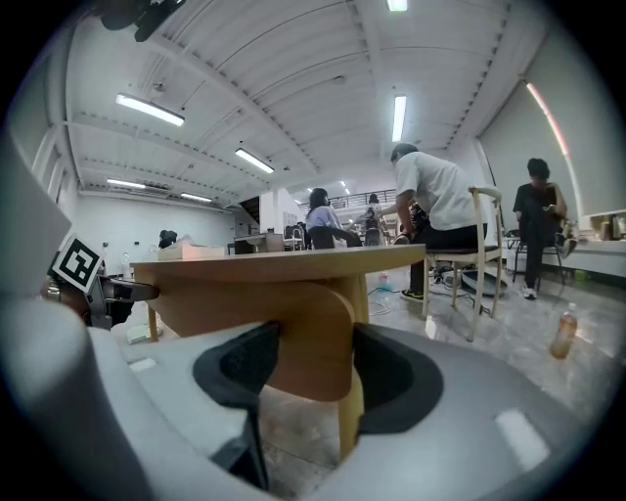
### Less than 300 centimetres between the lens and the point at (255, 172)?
no

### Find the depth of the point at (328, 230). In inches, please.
56 inches

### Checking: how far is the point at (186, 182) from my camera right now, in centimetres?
359 centimetres

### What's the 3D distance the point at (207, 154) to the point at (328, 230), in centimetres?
374 centimetres

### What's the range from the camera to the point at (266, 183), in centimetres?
491 centimetres

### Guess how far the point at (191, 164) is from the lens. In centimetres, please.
294 centimetres

